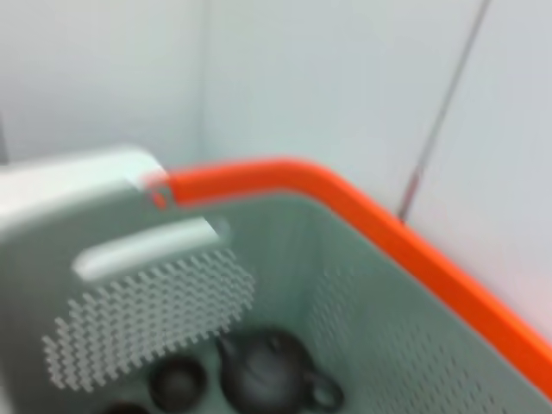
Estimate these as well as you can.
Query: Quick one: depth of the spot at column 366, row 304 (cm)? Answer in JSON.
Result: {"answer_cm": 39.7}
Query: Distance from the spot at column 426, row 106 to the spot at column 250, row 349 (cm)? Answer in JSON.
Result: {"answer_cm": 24.1}
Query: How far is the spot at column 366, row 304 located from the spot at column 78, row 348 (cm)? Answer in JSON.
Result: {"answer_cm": 21.0}
